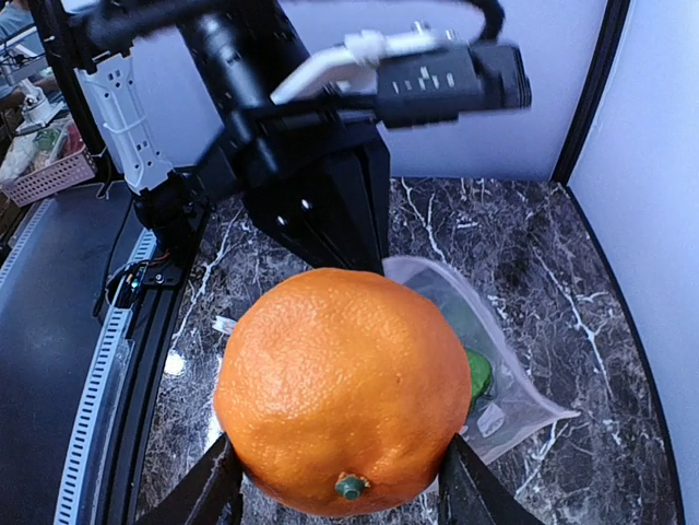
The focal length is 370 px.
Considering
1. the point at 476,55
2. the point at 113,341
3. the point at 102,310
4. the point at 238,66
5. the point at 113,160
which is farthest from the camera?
the point at 113,160

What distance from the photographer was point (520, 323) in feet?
1.60

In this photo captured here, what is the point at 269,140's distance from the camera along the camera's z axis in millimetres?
130

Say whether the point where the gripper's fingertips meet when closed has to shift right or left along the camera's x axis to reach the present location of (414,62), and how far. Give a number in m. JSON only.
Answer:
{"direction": "right", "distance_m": 0.024}

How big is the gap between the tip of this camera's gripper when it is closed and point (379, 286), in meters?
0.05

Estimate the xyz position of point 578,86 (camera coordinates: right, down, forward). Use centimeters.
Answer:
(46.5, -34.1, 56.9)

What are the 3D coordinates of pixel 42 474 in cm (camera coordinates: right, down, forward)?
(-41.1, 29.1, 34.5)

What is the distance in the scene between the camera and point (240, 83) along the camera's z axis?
151mm

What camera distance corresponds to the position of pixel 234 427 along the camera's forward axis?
8.2cm

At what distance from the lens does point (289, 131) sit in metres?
0.14

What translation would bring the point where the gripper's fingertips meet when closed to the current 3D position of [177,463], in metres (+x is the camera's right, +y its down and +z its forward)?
(-0.196, 0.190, 0.286)

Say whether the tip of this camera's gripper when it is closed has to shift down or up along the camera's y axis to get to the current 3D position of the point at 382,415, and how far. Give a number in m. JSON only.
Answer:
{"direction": "up", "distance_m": 0.019}

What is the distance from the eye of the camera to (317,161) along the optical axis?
14.7 centimetres

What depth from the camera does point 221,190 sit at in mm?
152

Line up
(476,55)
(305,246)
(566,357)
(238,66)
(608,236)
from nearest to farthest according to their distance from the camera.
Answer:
(476,55), (238,66), (305,246), (566,357), (608,236)

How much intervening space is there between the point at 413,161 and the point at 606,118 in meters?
0.40

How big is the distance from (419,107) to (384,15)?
525 millimetres

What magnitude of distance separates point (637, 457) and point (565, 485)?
125 millimetres

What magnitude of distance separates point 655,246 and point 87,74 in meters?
0.81

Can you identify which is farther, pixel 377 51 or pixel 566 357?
pixel 566 357

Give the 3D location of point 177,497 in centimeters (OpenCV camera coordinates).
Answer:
(-3.3, 4.7, 6.1)

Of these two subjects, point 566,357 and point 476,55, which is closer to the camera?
point 476,55

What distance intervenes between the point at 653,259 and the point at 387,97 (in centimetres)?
58.2

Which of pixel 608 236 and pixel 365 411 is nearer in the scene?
pixel 365 411

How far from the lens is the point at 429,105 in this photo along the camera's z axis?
0.363ft

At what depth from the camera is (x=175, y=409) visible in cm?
42.5

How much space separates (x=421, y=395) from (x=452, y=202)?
615 millimetres
